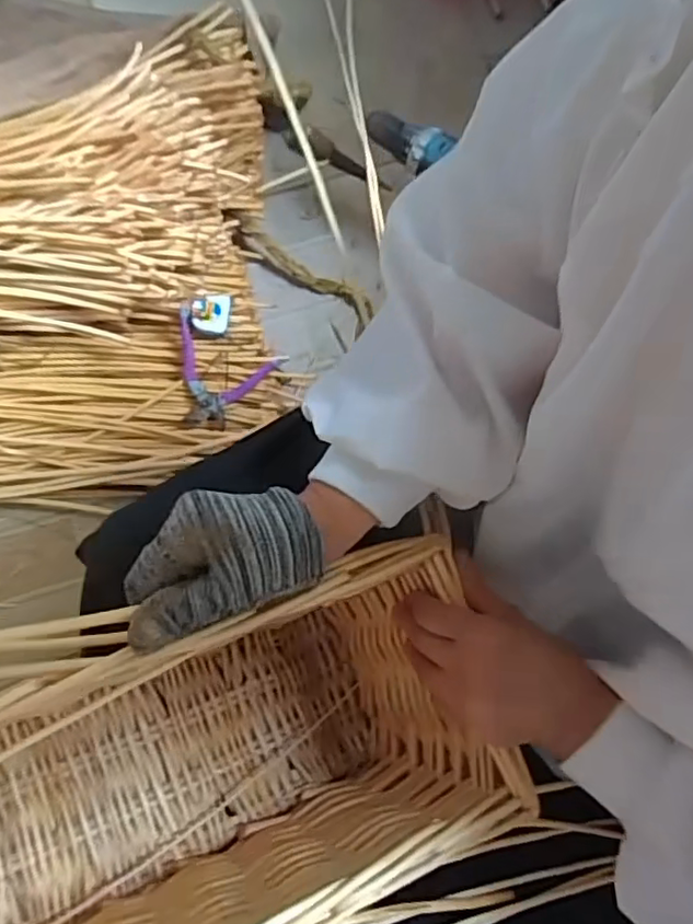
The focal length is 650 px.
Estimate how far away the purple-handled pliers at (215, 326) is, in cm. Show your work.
Edge pixels: (219, 295), (219, 422)
Physical size parallel to the image plane ≈ 16.6 cm
Size in the image = 422 - 295 = 127 px
Depth = focal length · physical size / size in the image = 650 · 16.6 / 127 = 85.0 cm
